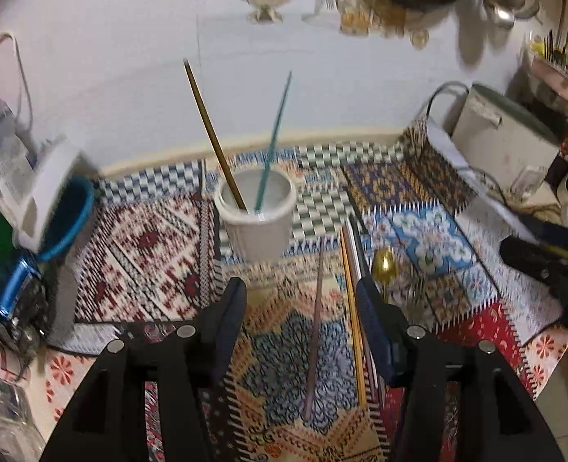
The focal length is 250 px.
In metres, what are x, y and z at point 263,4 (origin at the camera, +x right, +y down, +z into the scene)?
(-0.037, -0.315, 0.246)

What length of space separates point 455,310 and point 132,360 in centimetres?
35.0

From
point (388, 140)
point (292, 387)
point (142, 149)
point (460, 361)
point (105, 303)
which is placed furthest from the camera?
point (388, 140)

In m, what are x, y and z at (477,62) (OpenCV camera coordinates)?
(0.433, -0.379, 0.345)

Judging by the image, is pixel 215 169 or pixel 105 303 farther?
pixel 215 169

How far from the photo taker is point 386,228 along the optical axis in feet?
1.160

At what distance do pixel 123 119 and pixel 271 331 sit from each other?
1.287ft

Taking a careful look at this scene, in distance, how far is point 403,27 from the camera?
0.291 metres

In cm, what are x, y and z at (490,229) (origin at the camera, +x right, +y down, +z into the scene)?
(34.3, 0.2, 31.7)

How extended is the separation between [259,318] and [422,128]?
40.5 cm

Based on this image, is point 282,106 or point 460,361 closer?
point 460,361

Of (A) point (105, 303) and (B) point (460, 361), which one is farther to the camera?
(A) point (105, 303)

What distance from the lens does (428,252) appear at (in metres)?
0.324

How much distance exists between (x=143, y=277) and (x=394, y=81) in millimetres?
531

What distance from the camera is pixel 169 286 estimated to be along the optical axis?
29.3cm

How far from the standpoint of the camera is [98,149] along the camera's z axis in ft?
1.138

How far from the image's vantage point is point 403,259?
31.9 cm

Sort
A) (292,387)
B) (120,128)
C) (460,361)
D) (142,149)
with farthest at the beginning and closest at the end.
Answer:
(142,149)
(120,128)
(292,387)
(460,361)

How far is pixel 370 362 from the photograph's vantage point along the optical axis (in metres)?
0.237

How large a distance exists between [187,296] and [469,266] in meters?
0.404

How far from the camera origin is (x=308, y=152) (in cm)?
44.8

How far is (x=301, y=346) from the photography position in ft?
0.830

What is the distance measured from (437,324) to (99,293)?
452 millimetres
